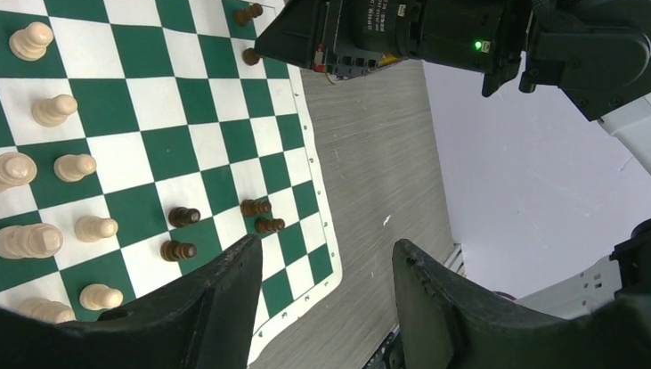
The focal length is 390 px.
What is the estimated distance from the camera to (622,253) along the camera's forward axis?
0.363 metres

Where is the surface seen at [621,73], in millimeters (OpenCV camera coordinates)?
(157, -59, 201)

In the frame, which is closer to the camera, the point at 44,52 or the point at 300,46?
the point at 44,52

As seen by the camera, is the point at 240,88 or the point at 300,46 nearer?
the point at 300,46

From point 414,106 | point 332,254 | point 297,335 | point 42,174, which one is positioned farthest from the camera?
point 414,106

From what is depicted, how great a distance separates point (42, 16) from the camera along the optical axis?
0.760 feet

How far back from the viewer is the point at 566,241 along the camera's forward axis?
2.332 ft

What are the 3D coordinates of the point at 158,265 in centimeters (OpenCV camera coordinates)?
(-11.9, 5.7, 27.3)

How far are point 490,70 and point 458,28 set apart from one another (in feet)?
0.109

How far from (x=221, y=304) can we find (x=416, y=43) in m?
0.221

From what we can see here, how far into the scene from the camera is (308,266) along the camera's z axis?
41.0 centimetres

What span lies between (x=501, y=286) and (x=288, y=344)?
0.598 metres

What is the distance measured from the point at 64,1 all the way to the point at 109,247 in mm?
156

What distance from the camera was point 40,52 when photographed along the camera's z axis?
0.725ft

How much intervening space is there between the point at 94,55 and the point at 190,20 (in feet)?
0.301

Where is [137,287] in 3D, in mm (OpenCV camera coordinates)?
(-127, 70, 260)

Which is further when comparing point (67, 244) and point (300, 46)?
point (300, 46)

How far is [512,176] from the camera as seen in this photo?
2.418ft

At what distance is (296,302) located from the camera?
0.388 metres

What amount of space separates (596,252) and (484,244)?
0.643ft

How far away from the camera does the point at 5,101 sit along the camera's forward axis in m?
0.213

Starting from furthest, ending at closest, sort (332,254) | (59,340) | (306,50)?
(332,254) > (306,50) > (59,340)

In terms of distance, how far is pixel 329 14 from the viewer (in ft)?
0.890
